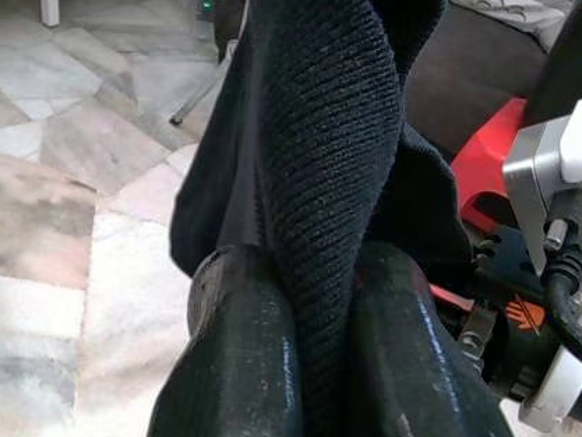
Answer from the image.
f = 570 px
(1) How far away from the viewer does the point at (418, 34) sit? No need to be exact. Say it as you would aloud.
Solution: Ninety-three millimetres
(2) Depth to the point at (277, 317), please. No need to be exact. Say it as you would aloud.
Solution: Sixty-seven millimetres
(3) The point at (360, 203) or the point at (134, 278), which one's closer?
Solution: The point at (360, 203)
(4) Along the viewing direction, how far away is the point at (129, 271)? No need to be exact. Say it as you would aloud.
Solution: One thousand ninety-nine millimetres
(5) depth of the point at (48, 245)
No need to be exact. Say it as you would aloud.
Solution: One thousand ninety-three millimetres
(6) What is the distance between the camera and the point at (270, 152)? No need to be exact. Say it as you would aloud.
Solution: Seventy-six millimetres
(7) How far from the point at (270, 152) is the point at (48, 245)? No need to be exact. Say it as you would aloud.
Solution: One thousand one hundred twenty-four millimetres
